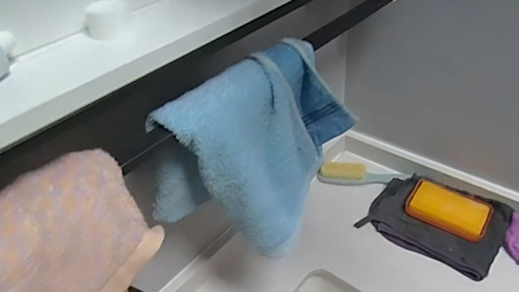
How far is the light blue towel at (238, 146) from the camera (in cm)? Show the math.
Edge pixels: (281, 40), (281, 255)
Actual span ≈ 21.5 cm
Span in pixels = 255 - 40 = 215 px
Focal length ≈ 410 px
Distance = focal length × actual span / span in pixels = 410 × 21.5 / 215 = 41.0 cm
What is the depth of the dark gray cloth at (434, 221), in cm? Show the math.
Edge pixels: (380, 192), (500, 247)
Actual span ≈ 20.8 cm
Span in pixels = √((500 - 380)² + (247 - 192)²) = 132 px
Distance = focal length × actual span / span in pixels = 410 × 20.8 / 132 = 64.6 cm
